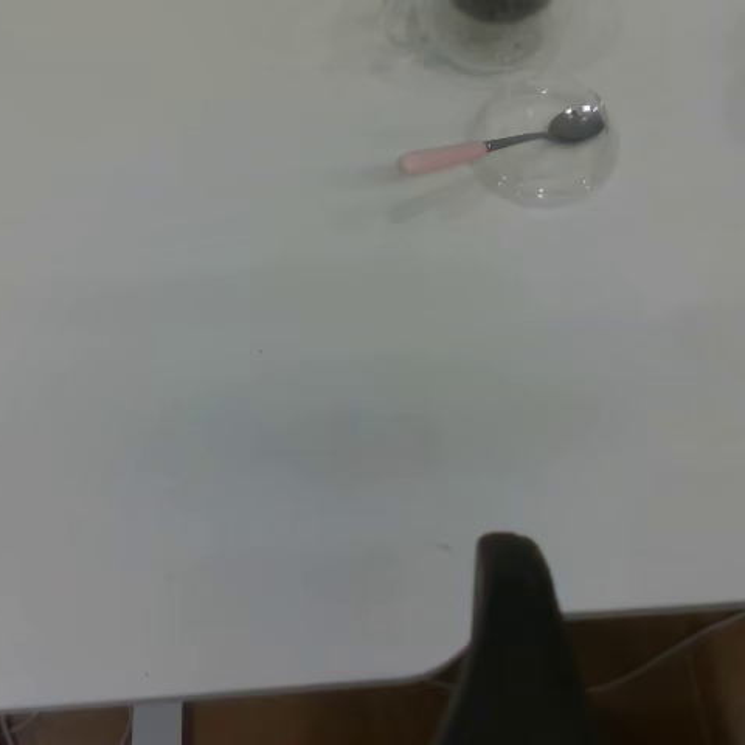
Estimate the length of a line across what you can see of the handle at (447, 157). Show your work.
Physical size ≈ 5.4 cm
Edge pixels: (398, 166), (487, 151)
Size in pixels = sqrt((487 - 398)^2 + (166 - 151)^2) = 90 px
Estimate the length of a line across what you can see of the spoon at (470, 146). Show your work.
Physical size ≈ 12.6 cm
Edge pixels: (398, 161), (602, 120)
Size in pixels = sqrt((602 - 398)^2 + (161 - 120)^2) = 208 px
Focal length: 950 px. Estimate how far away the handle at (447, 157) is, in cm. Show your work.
Depth = focal length * physical size / size in pixels = 950 * 5.4 / 90 = 57.0 cm
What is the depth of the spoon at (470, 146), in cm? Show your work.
Depth = focal length * physical size / size in pixels = 950 * 12.6 / 208 = 57.5 cm
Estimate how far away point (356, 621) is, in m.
0.452
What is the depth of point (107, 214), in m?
0.557
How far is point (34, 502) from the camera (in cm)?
48.0
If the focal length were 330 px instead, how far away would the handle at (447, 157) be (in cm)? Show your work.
Depth = focal length * physical size / size in pixels = 330 * 5.4 / 90 = 19.8 cm
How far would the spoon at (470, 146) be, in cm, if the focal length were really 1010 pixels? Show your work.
Depth = focal length * physical size / size in pixels = 1010 * 12.6 / 208 = 61.2 cm
